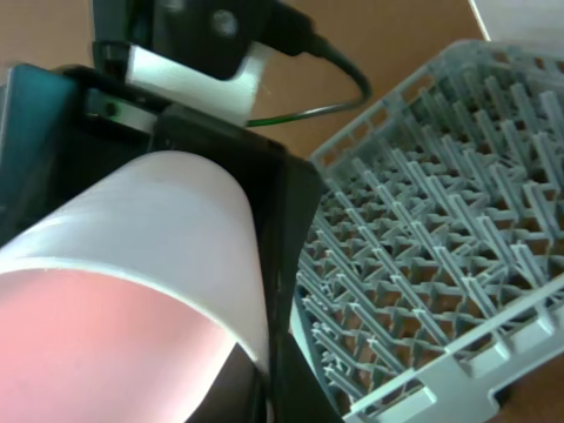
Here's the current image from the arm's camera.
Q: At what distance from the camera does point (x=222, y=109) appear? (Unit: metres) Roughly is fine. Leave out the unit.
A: 0.16
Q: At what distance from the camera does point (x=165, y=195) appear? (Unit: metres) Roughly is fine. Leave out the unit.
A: 0.10
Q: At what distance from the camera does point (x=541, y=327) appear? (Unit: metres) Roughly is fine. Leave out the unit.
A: 0.32
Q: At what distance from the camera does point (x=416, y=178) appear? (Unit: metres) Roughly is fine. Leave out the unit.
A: 0.59
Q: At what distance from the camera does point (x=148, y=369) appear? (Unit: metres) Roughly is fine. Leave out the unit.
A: 0.12
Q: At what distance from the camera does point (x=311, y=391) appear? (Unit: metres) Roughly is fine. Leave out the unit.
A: 0.06
